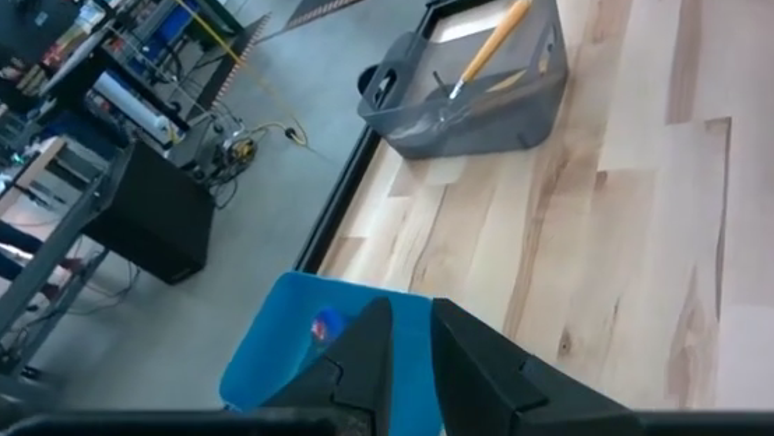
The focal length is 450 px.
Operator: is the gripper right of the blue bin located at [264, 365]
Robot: yes
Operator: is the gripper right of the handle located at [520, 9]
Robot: no
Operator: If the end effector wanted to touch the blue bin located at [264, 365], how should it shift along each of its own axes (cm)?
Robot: It's 11cm to the left, 20cm down and 25cm forward.
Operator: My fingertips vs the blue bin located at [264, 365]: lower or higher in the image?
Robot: The fingertips are higher in the image.
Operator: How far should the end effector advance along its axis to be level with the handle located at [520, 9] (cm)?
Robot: Roughly 41cm ahead of the tips.
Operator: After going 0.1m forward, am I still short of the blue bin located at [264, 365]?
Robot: yes
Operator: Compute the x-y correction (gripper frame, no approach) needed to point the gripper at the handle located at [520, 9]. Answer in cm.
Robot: In the gripper's frame, pointing the fingers straight at the handle located at [520, 9] calls for a shift of 14cm to the right and 12cm up.
